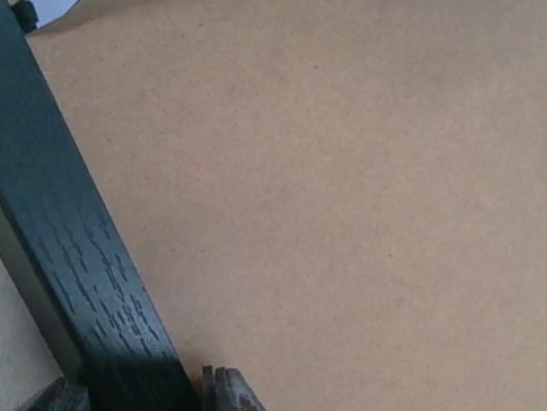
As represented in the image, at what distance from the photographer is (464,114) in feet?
0.65

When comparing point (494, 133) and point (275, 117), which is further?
point (494, 133)

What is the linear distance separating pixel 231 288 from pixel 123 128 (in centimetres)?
4.4

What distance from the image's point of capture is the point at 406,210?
0.609 feet

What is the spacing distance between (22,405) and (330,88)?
104mm

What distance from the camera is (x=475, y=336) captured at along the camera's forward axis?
0.20 m

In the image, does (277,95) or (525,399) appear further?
(525,399)

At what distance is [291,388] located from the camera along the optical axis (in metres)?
0.16

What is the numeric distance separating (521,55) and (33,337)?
160 mm

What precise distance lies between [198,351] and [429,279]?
75mm

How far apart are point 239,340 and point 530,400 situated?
11.6 cm

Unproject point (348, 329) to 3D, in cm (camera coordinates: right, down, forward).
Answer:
(1.9, 3.2, 17.4)

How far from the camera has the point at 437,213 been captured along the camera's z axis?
193 millimetres

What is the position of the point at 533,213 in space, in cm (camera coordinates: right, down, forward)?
(7.8, 0.3, 21.9)

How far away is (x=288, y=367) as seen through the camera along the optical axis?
163 mm

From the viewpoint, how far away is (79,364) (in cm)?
13.0

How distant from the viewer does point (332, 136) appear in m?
0.17

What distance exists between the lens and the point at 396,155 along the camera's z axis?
18.3 centimetres

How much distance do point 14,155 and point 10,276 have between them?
3.4cm

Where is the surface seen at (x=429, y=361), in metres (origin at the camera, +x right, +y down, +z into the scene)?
(0.043, 0.044, 0.193)

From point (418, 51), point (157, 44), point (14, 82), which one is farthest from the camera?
point (418, 51)

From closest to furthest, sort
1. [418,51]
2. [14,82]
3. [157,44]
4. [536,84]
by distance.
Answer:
[14,82] → [157,44] → [418,51] → [536,84]

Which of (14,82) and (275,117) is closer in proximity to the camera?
(14,82)
